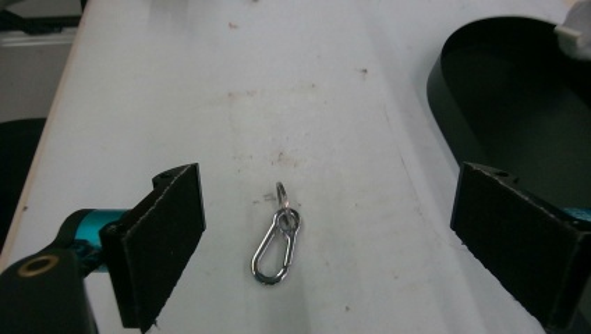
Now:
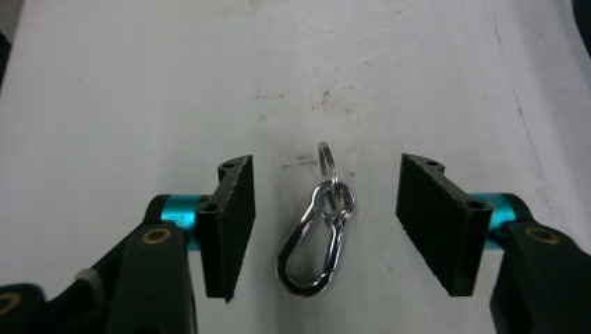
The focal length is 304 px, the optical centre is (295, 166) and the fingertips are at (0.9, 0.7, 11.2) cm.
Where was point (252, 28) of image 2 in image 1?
[230, 113]
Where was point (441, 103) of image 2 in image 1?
[354, 158]
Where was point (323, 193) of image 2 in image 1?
[280, 216]
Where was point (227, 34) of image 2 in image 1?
[212, 116]
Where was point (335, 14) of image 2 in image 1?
[285, 104]
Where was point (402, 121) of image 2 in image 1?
[330, 170]
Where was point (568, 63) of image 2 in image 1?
[427, 132]
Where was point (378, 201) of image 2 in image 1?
[318, 221]
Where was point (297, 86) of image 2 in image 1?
[261, 150]
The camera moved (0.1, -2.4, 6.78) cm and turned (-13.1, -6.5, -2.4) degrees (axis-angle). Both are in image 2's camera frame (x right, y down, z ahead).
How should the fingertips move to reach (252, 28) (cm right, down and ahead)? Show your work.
Match in image 1: (230, 113)
Lens distortion: small
With the camera's turn undone = (230, 113) rotated by (13.1, 6.5, 2.4) degrees = (266, 36)
Parallax in x = 266 − 252 = 14 px
Pixels from centre = 266 − 295 = -29 px
Depth = (focal length × move right − pixels from centre × move ahead) / parallax = (304 × 0.1 − (-29) × 6.78) / 14 = (30.4 − (-196.62)) / 14 = 227.02 / 14 = 16.2 cm
Right of the camera = (x − centre x) × depth / focal length = (252 − 295) × 16.2 / 304 = -2.3 cm
Down from the camera = (y − centre y) × depth / focal length = (28 − 166) × 16.2 / 304 = -7.4 cm
Offset = (right, down, depth) − fingertips = (-2.3, -7.4, 16.2) − (0.9, 0.7, 11.2) = (-3.2, -8.1, 5.0) cm
Is that point where the fingertips would close? no
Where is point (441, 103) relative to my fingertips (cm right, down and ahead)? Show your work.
Match in image 1: (354, 158)
Lens distortion: small
With the camera's turn undone = (354, 158) rotated by (13.1, 6.5, 2.4) degrees = (395, 89)
Parallax in x = 395 − 441 = -46 px
Pixels from centre = 395 − 295 = 100 px
Depth = (focal length × move right − pixels from centre × move ahead) / parallax = (304 × 0.1 − 100 × 6.78) / (-46) = (30.4 − 678) / (-46) = -647.6 / (-46) = 14.1 cm
Right of the camera = (x − centre x) × depth / focal length = (441 − 295) × 14.1 / 304 = 6.8 cm
Down from the camera = (y − centre y) × depth / focal length = (103 − 166) × 14.1 / 304 = -2.9 cm
Offset = (right, down, depth) − fingertips = (6.8, -2.9, 14.1) − (0.9, 0.7, 11.2) = (5.9, -3.6, 2.9) cm
Is that point where the fingertips would close? no
